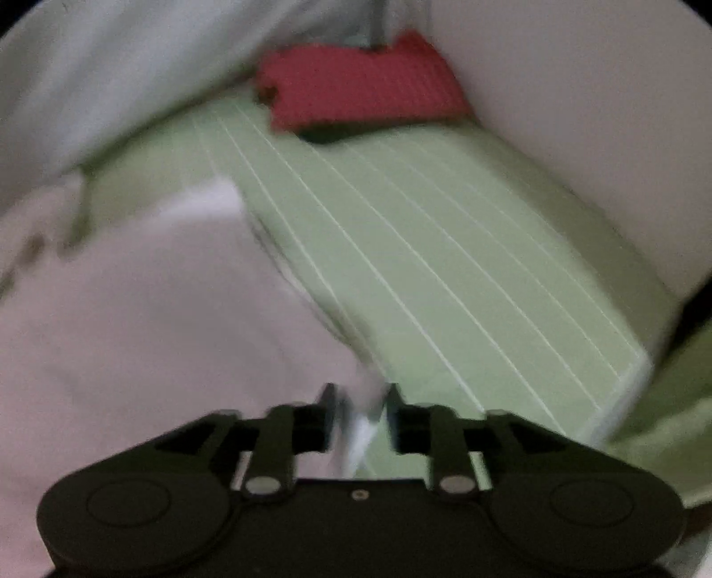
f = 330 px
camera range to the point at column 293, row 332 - 21 cm
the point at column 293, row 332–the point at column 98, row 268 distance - 23 cm
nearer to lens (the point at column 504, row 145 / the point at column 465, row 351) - the point at column 465, row 351
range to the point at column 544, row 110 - 30 cm
